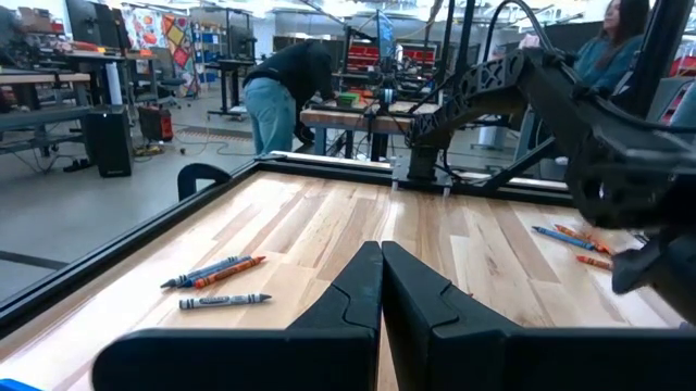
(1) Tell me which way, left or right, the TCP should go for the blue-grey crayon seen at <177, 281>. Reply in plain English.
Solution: Easy: left.
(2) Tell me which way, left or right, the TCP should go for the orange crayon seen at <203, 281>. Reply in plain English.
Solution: Easy: left.
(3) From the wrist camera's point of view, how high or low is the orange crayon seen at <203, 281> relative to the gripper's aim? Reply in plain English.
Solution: Moving 16.8 cm down aligns it.
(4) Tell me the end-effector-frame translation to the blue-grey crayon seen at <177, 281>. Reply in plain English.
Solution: It's 20.4 cm left, 16.5 cm down and 23.8 cm forward.
